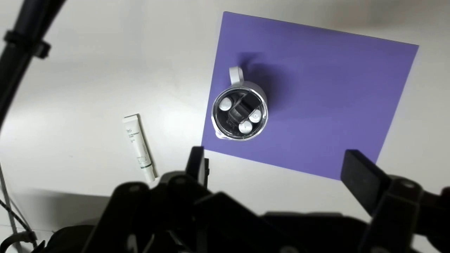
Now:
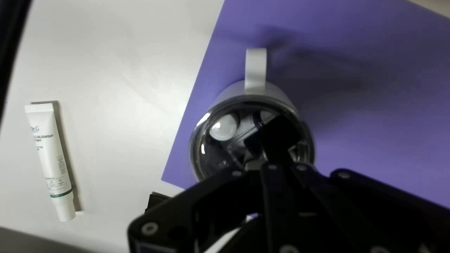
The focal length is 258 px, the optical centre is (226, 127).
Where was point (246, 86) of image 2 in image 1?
[232, 83]
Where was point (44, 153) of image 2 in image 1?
[135, 143]
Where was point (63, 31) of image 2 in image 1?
[137, 75]
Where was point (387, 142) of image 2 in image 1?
[322, 101]
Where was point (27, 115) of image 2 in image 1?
[124, 124]
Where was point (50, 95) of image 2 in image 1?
[134, 111]
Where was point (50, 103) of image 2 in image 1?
[135, 115]
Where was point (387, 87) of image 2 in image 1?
[313, 70]
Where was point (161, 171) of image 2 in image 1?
[200, 143]
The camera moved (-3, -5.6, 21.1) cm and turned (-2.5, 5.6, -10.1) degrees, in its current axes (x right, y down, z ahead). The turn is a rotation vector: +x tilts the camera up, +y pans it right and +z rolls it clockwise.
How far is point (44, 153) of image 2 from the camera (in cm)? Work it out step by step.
Same point in image 1: (135, 143)
Lens distortion: small
Corrected for the turn = (135, 143) rotated by (2.5, -5.6, 10.1) degrees = (105, 113)
Parallax in x = 105 − 44 = 61 px
Pixels from centre = 105 − 226 = -121 px
Depth = (focal length × move right − pixels from centre × move ahead) ÷ parallax = (258 × (-3) − (-121) × 21.1) ÷ 61 = (-774 − (-2553.1)) ÷ 61 = 1779.1 ÷ 61 = 29.2 cm
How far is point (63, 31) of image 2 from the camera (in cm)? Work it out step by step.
Same point in image 1: (137, 75)
Lens distortion: small
Corrected for the turn = (137, 75) rotated by (2.5, -5.6, 10.1) degrees = (119, 43)
Parallax in x = 119 − 63 = 56 px
Pixels from centre = 119 − 226 = -107 px
Depth = (focal length × move right − pixels from centre × move ahead) ÷ parallax = (258 × (-3) − (-107) × 21.1) ÷ 56 = (-774 − (-2257.7)) ÷ 56 = 1483.7 ÷ 56 = 26.5 cm
